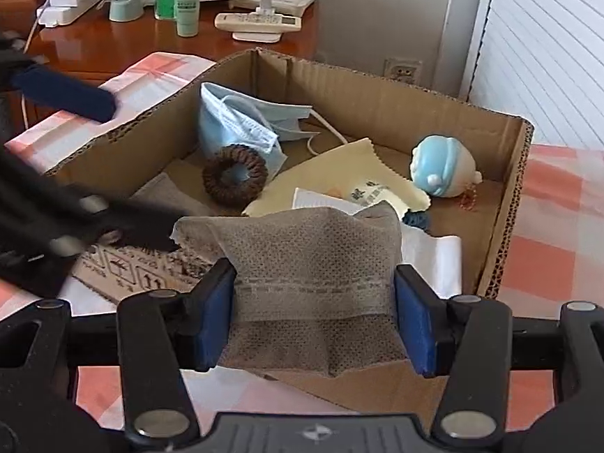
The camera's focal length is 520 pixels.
### To grab the blue-and-white soft toy from the side while staying clear of the blue face mask, approach from its right or left side, camera's view?
right

### To hold on to the blue-and-white soft toy with a single half-width crop, which side should I cut away, right or left?
left

